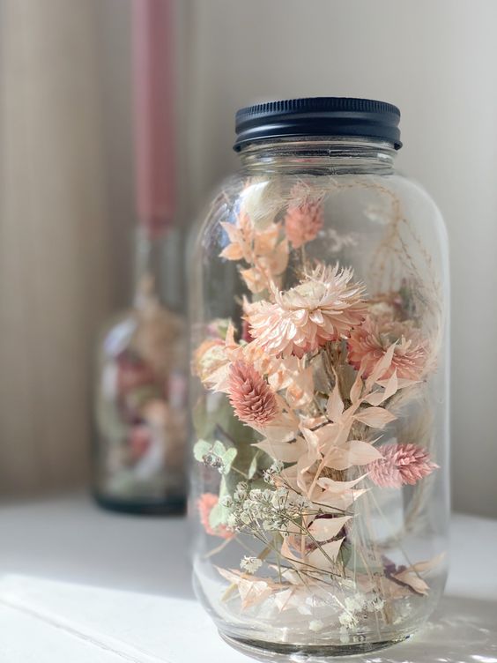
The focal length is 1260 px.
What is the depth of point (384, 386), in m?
0.540
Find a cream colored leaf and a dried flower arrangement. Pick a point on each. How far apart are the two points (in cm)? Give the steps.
Cream colored leaf: at (352, 455), depth ~ 53.8 cm
Dried flower arrangement: at (309, 426), depth ~ 54.6 cm
Difference in the image plane ~ 2.1 cm
Depth difference = 54.6 - 53.8 = 0.8 cm
Straight-line distance = sqrt(difference in the image plane**2 + depth difference**2) = sqrt(2.1**2 + 0.8**2) = 2.2 cm
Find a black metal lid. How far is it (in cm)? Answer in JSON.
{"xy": [318, 120], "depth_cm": 53.5}
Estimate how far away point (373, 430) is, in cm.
54.7
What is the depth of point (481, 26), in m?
0.735
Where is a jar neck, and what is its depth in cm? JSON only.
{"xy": [319, 156], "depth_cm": 55.4}
